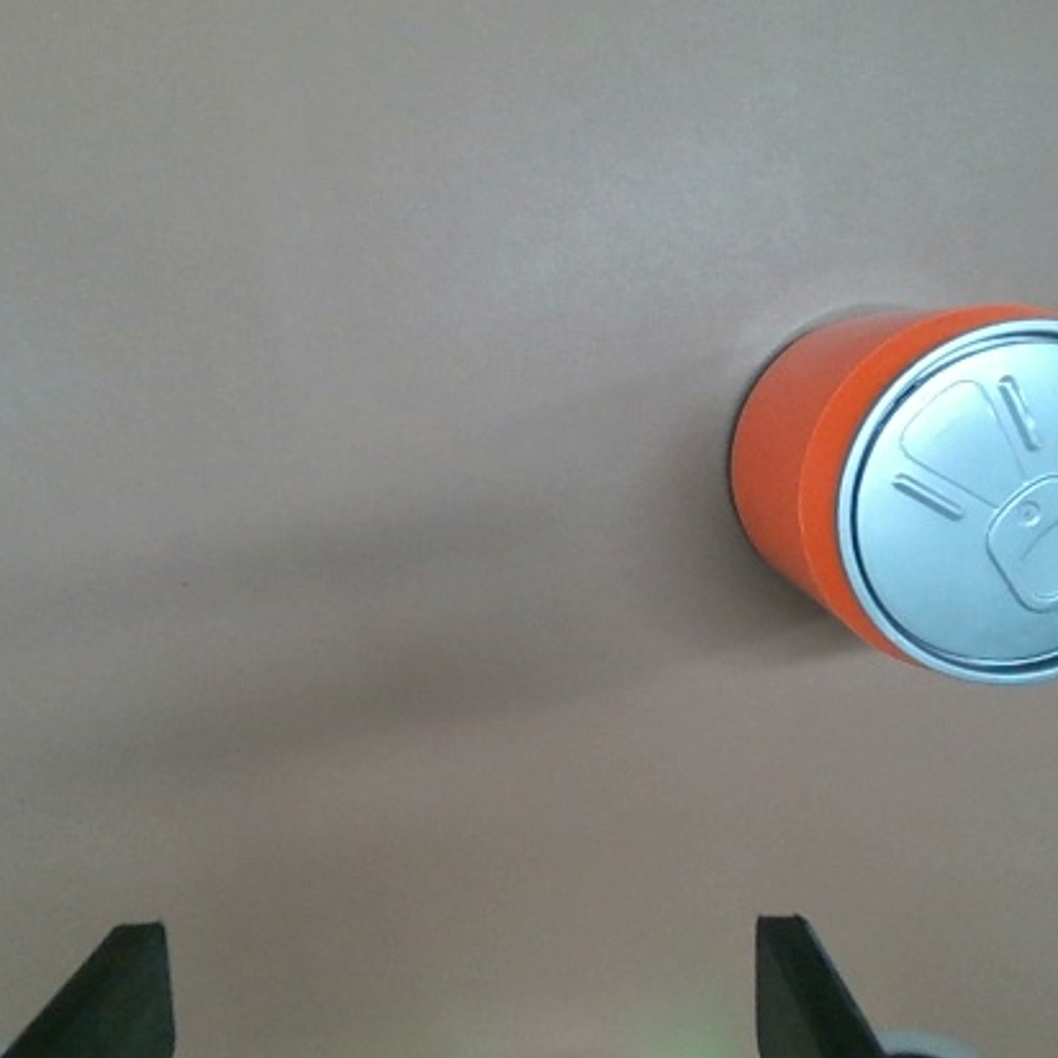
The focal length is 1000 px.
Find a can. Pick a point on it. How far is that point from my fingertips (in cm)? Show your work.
Where the fingertips would meet: at (465, 933), depth ≈ 16.4 cm
Can: at (977, 478), depth ≈ 43.2 cm
Forward = object depth - fingertip depth = 43.2 - 16.4 = 26.8 cm
Right of the fingertips ≈ 20.6 cm
Down from the fingertips ≈ -10.0 cm
Distance = √(forward² + right² + down²) = √(26.8² + 20.6² + (-10.0)²) = 35.3 cm
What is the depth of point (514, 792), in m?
0.687
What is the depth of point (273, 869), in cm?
70.3
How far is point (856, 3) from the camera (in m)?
0.570
